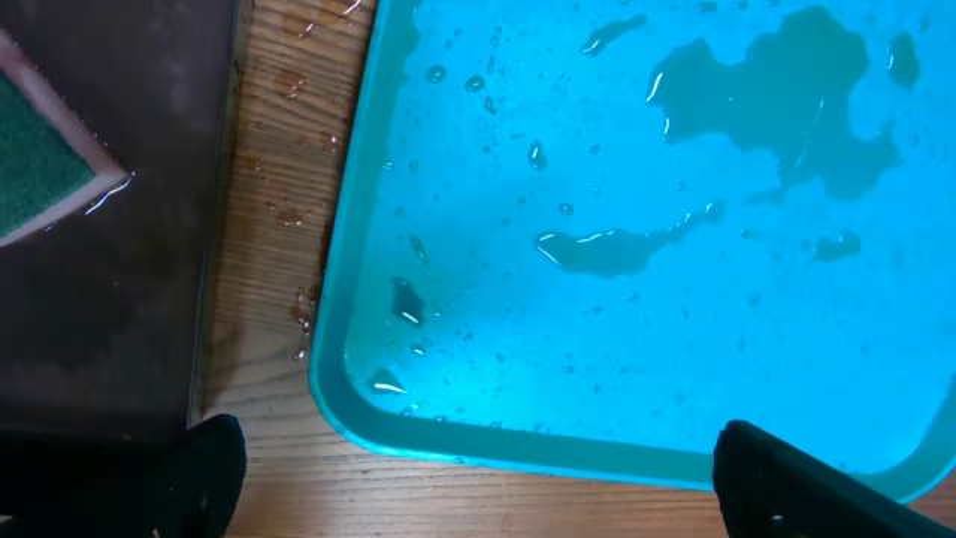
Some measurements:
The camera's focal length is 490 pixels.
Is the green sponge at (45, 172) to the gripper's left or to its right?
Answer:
left
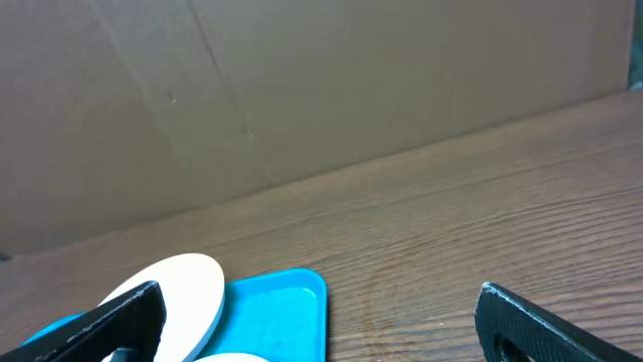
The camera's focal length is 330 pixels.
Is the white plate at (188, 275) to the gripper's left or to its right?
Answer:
left
